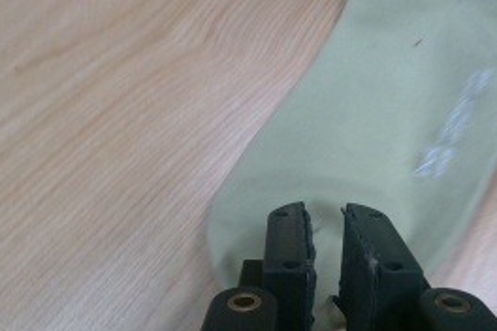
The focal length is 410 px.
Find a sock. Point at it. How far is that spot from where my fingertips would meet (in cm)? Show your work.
Where the fingertips would meet: at (321, 253), depth ≈ 11.4 cm
Sock: at (384, 134), depth ≈ 14.7 cm
Forward = object depth - fingertip depth = 14.7 - 11.4 = 3.3 cm
Right of the fingertips ≈ 2.6 cm
Down from the fingertips ≈ -4.0 cm
Total distance = √(forward² + right² + down²) = √(3.3² + 2.6² + (-4.0)²) = 5.8 cm
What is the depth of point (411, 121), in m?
0.149
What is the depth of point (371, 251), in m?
0.081
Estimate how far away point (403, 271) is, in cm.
7.4
